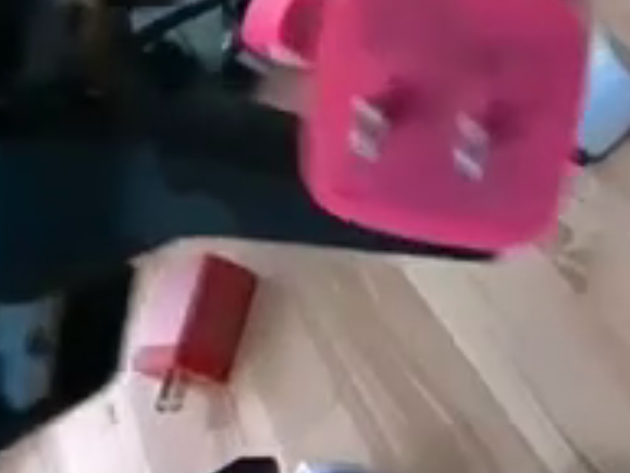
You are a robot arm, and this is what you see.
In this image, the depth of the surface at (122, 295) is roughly 22.9 cm.
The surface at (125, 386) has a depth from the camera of 57.7 cm.
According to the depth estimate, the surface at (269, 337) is 48.0 cm from the camera.
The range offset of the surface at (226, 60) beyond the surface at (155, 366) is 10.3 cm.
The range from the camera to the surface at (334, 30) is 13.5 cm.
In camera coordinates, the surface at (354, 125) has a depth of 13.6 cm.
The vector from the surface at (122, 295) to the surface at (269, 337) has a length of 25.3 cm.
